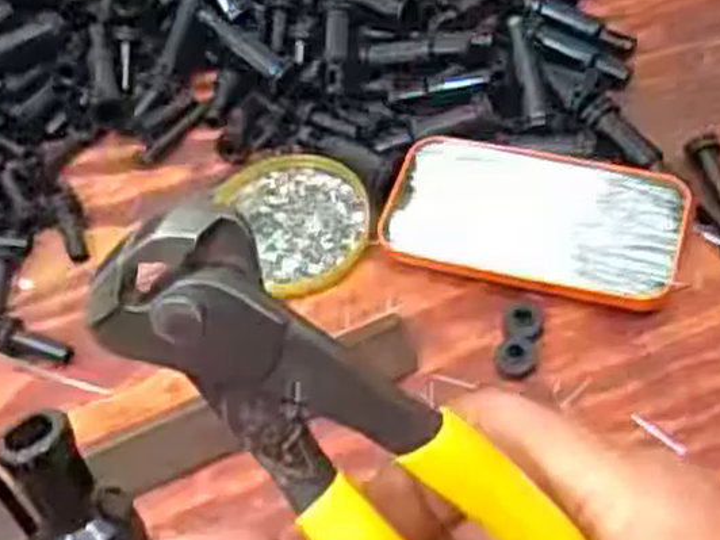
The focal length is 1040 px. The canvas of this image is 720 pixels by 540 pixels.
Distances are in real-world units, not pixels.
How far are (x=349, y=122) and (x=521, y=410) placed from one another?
37.4cm

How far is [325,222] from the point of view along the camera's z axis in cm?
53.8

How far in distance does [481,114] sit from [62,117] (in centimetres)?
24.1

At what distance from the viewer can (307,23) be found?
0.614m

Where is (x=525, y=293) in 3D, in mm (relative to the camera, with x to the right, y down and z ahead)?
(81, 11, 502)

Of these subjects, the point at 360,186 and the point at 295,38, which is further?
the point at 295,38

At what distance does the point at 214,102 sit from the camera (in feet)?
1.957

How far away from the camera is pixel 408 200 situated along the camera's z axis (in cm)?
53.3

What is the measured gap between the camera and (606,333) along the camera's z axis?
18.99 inches

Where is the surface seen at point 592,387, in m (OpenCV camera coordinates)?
(0.105, 0.053, 0.466)

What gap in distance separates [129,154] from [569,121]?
0.246m

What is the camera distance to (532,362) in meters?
0.475

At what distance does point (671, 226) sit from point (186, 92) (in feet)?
0.945

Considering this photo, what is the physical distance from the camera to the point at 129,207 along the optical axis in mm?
571

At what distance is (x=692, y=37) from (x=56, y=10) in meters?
0.381

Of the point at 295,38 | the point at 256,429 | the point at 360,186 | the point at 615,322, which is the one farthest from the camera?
the point at 295,38

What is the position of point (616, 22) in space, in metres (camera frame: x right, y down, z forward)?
(0.151, -0.146, 0.598)

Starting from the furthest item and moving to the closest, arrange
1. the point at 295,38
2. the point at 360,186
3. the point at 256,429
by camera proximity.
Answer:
the point at 295,38 > the point at 360,186 > the point at 256,429

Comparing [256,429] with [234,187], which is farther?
[234,187]

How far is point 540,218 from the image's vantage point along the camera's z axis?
522 mm

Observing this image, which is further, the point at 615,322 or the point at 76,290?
the point at 76,290

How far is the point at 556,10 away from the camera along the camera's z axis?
594 millimetres
